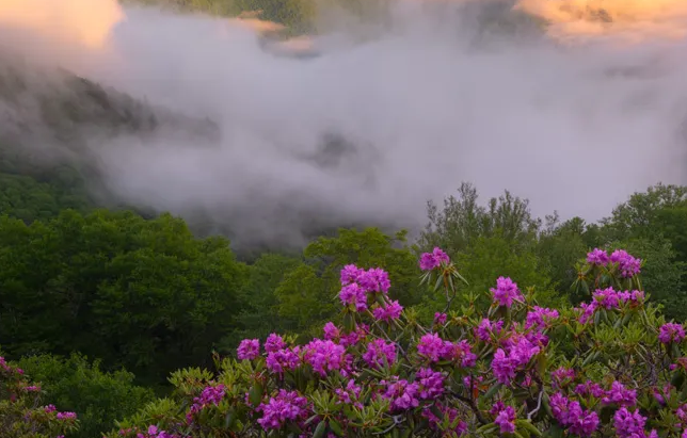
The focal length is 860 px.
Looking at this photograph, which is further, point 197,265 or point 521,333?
point 197,265

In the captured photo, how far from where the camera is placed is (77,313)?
5093 centimetres

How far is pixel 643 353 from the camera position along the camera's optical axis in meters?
6.30

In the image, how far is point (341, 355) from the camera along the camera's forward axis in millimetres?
6031

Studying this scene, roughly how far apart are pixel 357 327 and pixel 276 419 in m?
1.29

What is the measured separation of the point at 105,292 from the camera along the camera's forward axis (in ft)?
161

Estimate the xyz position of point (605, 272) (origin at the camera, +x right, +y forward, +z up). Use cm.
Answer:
(219, 710, -45)

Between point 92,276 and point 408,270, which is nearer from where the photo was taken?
point 408,270

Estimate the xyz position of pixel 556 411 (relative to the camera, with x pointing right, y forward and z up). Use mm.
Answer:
(1339, 5343, -1215)

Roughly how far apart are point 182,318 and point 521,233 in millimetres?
20768

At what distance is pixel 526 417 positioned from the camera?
5559mm

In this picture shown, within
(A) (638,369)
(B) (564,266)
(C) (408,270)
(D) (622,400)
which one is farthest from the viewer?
(B) (564,266)

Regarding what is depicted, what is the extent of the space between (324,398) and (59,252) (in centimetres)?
4913

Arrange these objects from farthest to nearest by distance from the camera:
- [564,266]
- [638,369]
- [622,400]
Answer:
[564,266], [638,369], [622,400]

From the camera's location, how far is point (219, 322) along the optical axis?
52.5 metres

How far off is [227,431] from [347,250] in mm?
34569

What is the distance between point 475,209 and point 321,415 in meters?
50.0

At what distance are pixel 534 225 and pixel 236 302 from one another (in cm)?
1928

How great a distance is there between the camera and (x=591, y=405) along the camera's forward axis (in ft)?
17.9

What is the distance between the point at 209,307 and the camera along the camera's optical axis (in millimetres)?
50737

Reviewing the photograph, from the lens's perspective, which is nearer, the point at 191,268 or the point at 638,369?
the point at 638,369

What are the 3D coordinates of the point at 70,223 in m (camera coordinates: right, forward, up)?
(-16.30, 53.19, -0.29)

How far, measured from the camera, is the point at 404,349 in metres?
6.82
